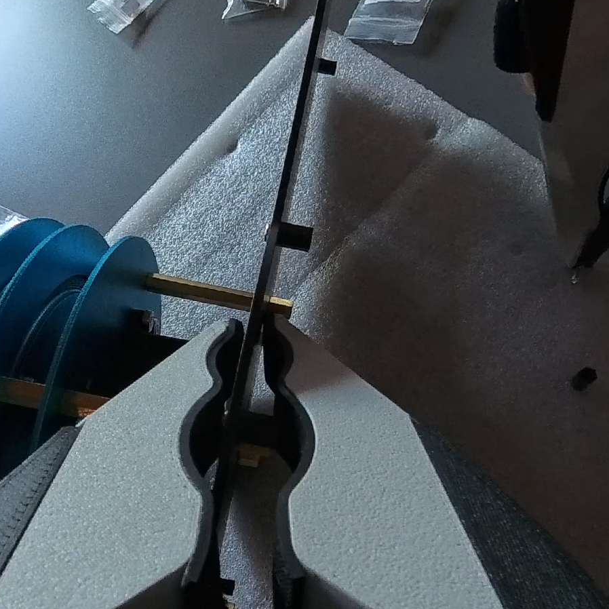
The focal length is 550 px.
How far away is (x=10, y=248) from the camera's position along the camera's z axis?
14.0 centimetres

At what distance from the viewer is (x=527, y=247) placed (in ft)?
0.80

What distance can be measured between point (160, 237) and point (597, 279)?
0.675 ft

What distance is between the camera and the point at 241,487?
238mm

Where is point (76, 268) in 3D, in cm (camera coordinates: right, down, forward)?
(-6.8, -0.9, 16.0)

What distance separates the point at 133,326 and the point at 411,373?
0.407 feet

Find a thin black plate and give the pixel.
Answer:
[297, 136]

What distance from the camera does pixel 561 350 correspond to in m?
0.23

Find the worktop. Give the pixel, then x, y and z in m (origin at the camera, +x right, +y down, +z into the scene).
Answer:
[40, 59], at (-0.178, -0.160, 0.374)

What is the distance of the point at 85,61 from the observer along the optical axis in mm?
361

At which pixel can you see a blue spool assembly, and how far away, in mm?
(33, 355), 137 mm

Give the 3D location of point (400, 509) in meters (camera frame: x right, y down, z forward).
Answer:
(0.014, 0.030, 0.078)

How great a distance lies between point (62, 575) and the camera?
0.210 feet

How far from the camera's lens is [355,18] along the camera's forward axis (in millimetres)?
311

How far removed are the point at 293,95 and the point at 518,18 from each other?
0.14 meters

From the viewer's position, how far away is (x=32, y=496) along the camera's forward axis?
76mm
